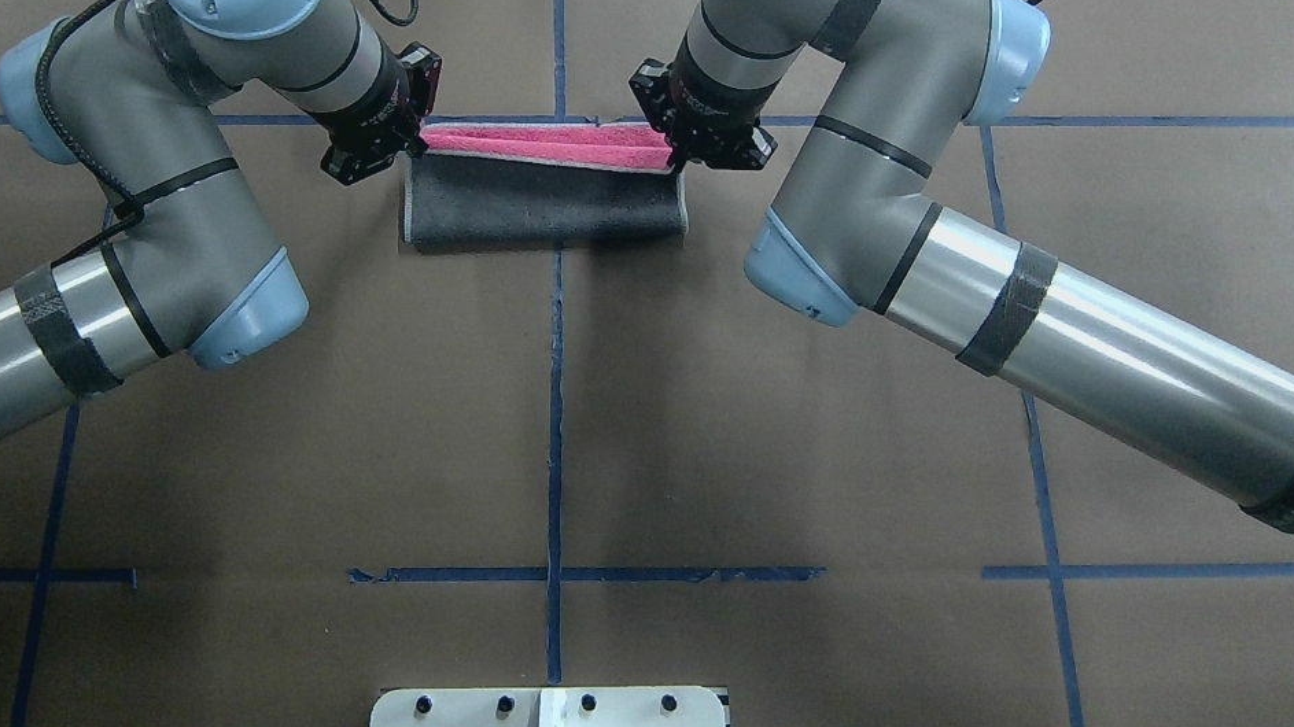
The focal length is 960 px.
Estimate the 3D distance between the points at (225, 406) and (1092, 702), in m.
0.721
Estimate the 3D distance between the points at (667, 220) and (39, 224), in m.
0.560
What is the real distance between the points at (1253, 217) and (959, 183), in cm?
25.9
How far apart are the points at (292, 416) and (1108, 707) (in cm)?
67.6
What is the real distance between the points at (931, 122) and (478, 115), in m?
0.459
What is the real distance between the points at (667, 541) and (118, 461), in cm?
45.2
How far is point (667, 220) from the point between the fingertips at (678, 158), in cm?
5.5
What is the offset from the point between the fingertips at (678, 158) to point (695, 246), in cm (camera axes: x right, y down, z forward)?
1.6, 7.7, 1.5
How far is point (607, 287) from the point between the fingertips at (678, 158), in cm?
12.9
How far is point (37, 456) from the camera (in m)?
0.787
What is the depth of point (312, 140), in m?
0.890
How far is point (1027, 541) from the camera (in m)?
0.766
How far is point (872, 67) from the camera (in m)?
0.558
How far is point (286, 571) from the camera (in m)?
0.758
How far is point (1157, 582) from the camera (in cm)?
76.0
